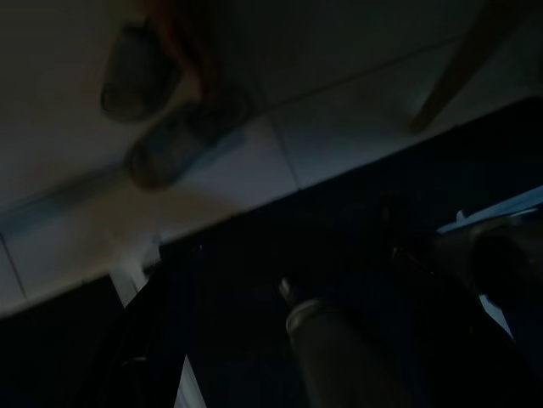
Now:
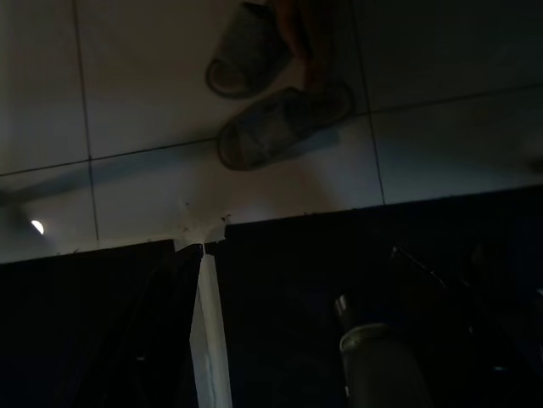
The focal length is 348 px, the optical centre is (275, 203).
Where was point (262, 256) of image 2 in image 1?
[201, 265]
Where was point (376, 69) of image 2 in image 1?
[264, 68]
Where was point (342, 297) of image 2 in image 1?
[283, 280]
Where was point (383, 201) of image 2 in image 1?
[298, 187]
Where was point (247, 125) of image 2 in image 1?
[154, 145]
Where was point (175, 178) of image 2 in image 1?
[94, 212]
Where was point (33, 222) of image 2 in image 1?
out of view
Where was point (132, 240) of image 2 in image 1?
[64, 285]
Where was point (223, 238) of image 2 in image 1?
[159, 259]
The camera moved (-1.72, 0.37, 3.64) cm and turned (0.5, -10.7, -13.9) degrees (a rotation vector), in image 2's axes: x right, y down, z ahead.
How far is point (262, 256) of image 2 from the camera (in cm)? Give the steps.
Same point in image 1: (201, 265)
Lens distortion: small
Corrected for the turn = (201, 265) rotated by (-0.5, 10.7, 13.9) degrees = (254, 255)
Disparity in x = 254 − 262 = -8 px, too small to triangulate
Estimated depth ≈ 61.3 cm
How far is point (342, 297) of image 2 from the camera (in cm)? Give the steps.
Same point in image 1: (283, 280)
Lens distortion: small
Corrected for the turn = (283, 280) rotated by (-0.5, 10.7, 13.9) degrees = (329, 292)
Disparity in x = 329 − 342 = -13 px
Pixels from centre = 329 − 275 = 54 px
Depth = (focal length × move right − pixels from centre × move ahead) / disparity = (348 × (-1.72) − 54 × 3.64) / (-13) = (-598.56 − 196.56) / (-13) = -795.12 / (-13) = 61.2 cm
